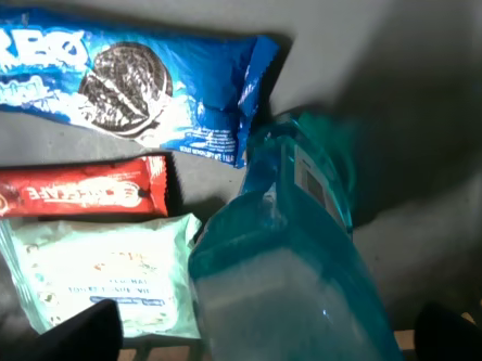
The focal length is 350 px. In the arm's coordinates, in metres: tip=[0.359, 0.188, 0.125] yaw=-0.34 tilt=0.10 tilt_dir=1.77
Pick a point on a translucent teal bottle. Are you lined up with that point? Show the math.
Translucent teal bottle: pixel (296, 331)
Going straight down, the gripper lands at: (275, 189)
Offset right in the picture ≈ 0.008 m
Offset up in the picture ≈ 0.020 m, after correcting for the viewing angle (in raw pixels, the point is below the landing spot)
Picture right, in the arm's axes = (cos(yaw), sin(yaw)) = (cos(-0.34), sin(-0.34)) = (0.943, -0.333)
Picture up, in the arm's axes = (-sin(yaw), cos(yaw)) = (0.333, 0.943)
Move = offset right * picture right + offset up * picture up = 0.008 * (0.943, -0.333) + 0.020 * (0.333, 0.943) = (0.014, 0.016) m
New position = tip + move = (0.359, 0.188) + (0.014, 0.016) = (0.373, 0.204) m
Distance to move = sqrt(0.014^2 + 0.016^2) = 0.021 m
Lined up (within 0.02 m)? 0.021 >= 0.02, so no
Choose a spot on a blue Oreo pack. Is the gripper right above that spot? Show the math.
Blue Oreo pack: pixel (159, 88)
Going straight down, the gripper lands at: (275, 189)
Offset right in the picture ≈ -0.052 m
Offset up in the picture ≈ 0.053 m
Picture right, in the arm's axes = (cos(yaw), sin(yaw)) = (cos(-0.34), sin(-0.34)) = (0.943, -0.333)
Picture up, in the arm's axes = (-sin(yaw), cos(yaw)) = (0.333, 0.943)
Move = offset right * picture right + offset up * picture up = -0.052 * (0.943, -0.333) + 0.053 * (0.333, 0.943) = (-0.031, 0.067) m
New position = tip + move = (0.359, 0.188) + (-0.031, 0.067) = (0.328, 0.255) m
Distance to move = sqrt((-0.031)^2 + 0.067^2) = 0.074 m
Lined up (within 0.02 m)? 0.074 >= 0.02, so no
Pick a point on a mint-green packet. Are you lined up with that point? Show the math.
Mint-green packet: pixel (81, 263)
Going straight down, the gripper lands at: (275, 189)
Offset right in the picture ≈ -0.106 m
Offset up in the picture ≈ -0.042 m
Picture right, in the arm's axes = (cos(yaw), sin(yaw)) = (cos(-0.34), sin(-0.34)) = (0.943, -0.333)
Picture up, in the arm's axes = (-sin(yaw), cos(yaw)) = (0.333, 0.943)
Move = offset right * picture right + offset up * picture up = -0.106 * (0.943, -0.333) + (-0.042) * (0.333, 0.943) = (-0.114, -0.004) m
New position = tip + move = (0.359, 0.188) + (-0.114, -0.004) = (0.245, 0.184) m
Distance to move = sqrt((-0.114)^2 + (-0.004)^2) = 0.114 m
Lined up (within 0.02 m)? 0.114 >= 0.02, so no
